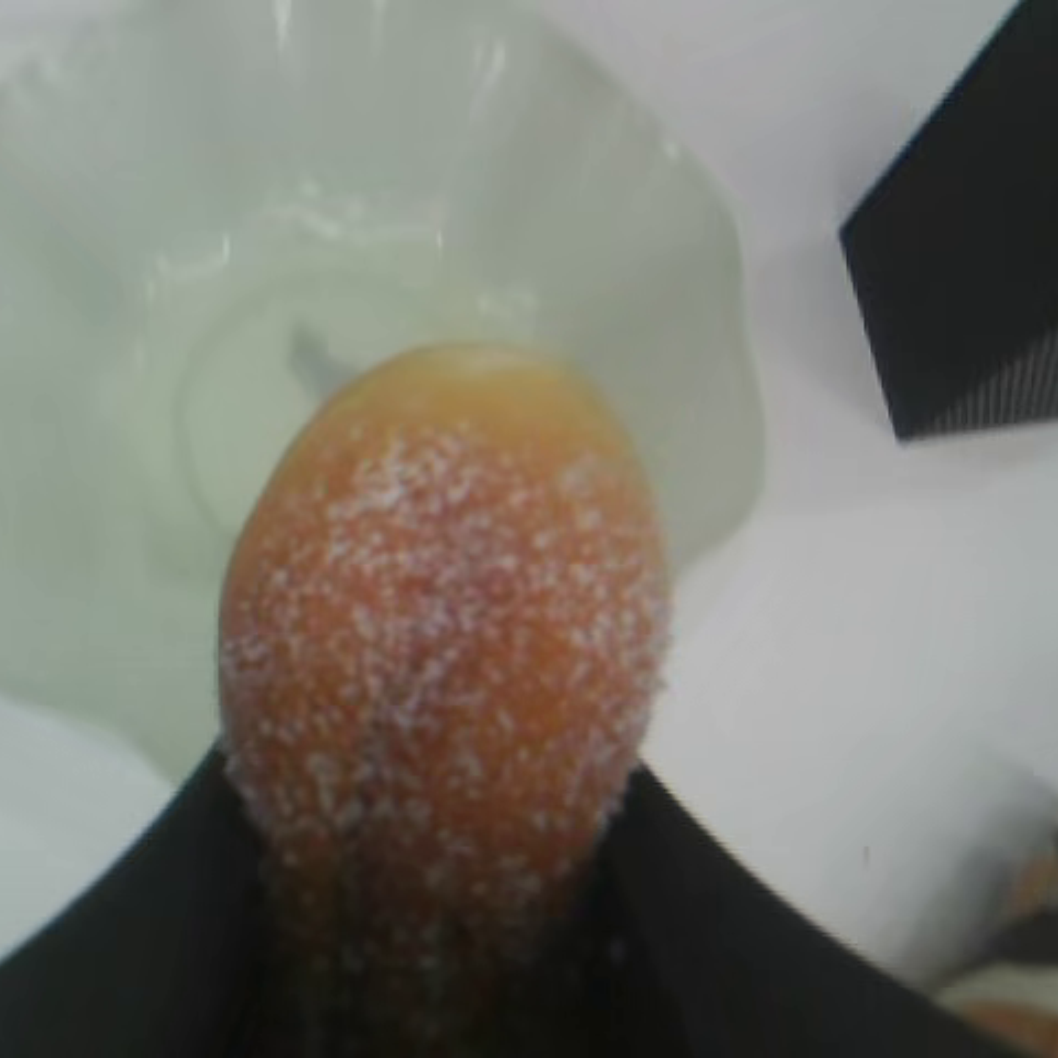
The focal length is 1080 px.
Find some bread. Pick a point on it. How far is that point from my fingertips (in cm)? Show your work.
Where the fingertips would meet: pixel (421, 779), depth ≈ 12.0 cm
Bread: pixel (444, 706), depth ≈ 8.9 cm
Forward = object depth - fingertip depth = 8.9 - 12.0 = -3.1 cm
Right of the fingertips ≈ 0.1 cm
Down from the fingertips ≈ -1.4 cm
Straight-line distance = sqrt(forward^2 + right^2 + down^2) = sqrt((-3.1)^2 + 0.1^2 + (-1.4)^2) = 3.4 cm
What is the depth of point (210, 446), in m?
0.313
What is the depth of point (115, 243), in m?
0.302
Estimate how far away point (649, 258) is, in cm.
29.4
